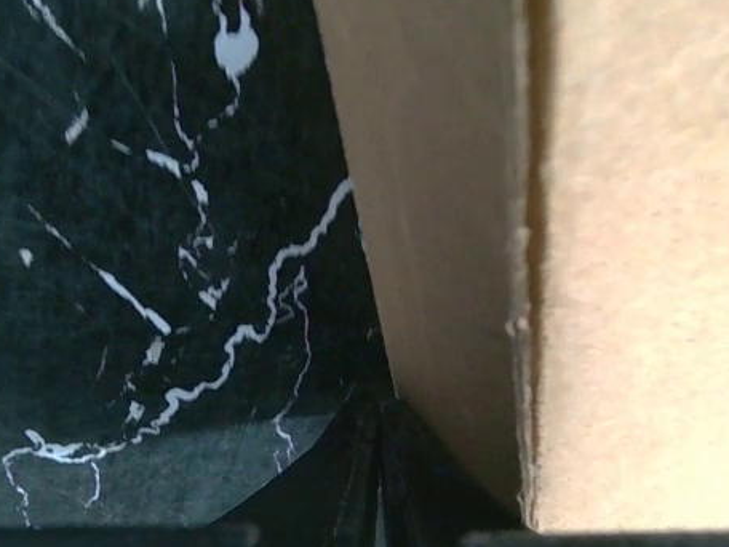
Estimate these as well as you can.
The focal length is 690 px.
Q: my fingertips and the plain brown cardboard box seen at <709, 147>: how far apart, in mm?
A: 91 millimetres.
